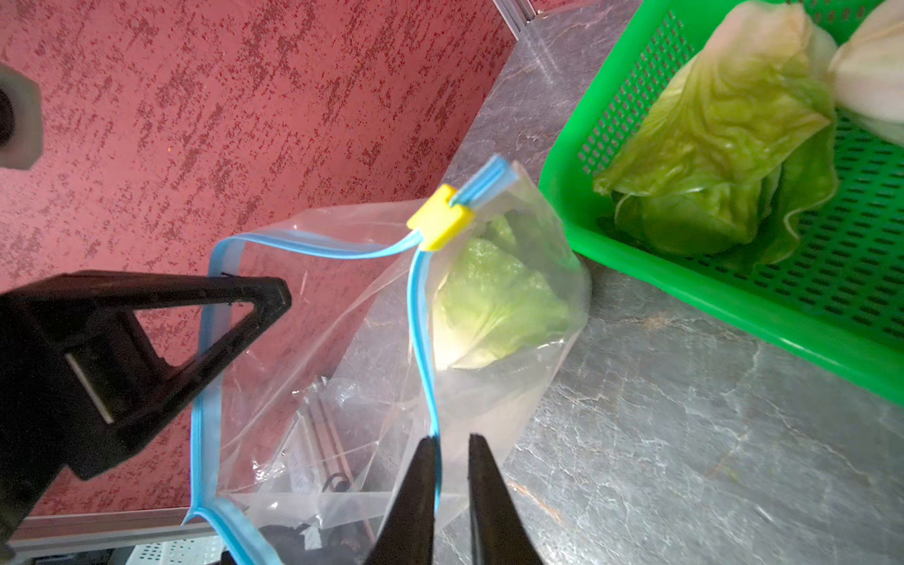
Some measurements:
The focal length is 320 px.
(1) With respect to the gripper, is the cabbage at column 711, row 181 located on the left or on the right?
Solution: Looks like right.
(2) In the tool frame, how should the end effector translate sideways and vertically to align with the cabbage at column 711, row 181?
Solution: The gripper should go 13.8 cm to the right and 5.5 cm up.
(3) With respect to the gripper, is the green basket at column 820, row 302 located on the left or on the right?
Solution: Looks like right.
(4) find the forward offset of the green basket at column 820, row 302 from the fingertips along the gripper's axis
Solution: 10.9 cm in the pointing direction.
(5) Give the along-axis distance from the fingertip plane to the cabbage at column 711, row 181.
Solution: 10.9 cm.
